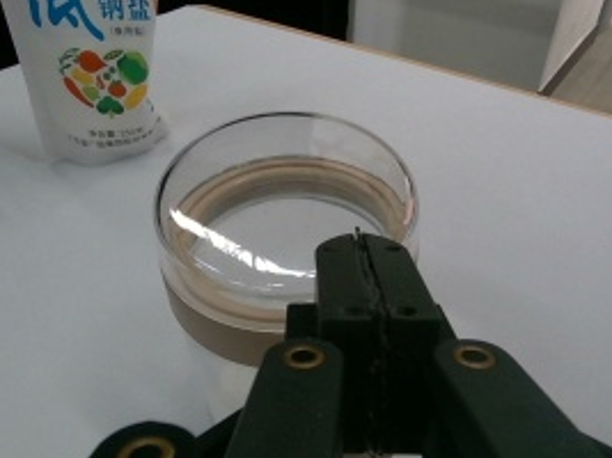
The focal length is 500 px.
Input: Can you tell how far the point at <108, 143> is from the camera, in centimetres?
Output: 34.3 cm.
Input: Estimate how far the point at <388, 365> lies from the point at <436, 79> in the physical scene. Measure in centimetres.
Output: 41.2 cm.
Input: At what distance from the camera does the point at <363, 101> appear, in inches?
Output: 16.4 in.
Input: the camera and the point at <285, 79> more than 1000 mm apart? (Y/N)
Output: N.
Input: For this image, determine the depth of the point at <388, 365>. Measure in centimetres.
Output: 7.7 cm.
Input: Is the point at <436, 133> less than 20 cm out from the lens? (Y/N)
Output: N.
